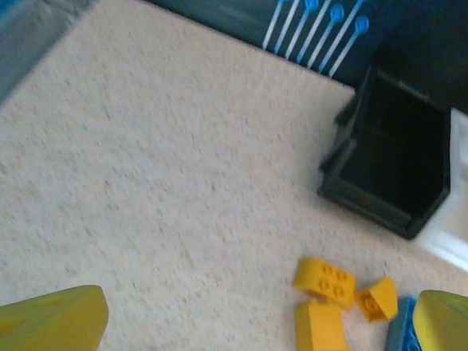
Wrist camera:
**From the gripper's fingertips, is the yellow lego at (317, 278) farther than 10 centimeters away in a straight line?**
yes

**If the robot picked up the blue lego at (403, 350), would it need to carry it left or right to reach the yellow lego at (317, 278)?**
left

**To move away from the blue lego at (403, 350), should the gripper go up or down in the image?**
up

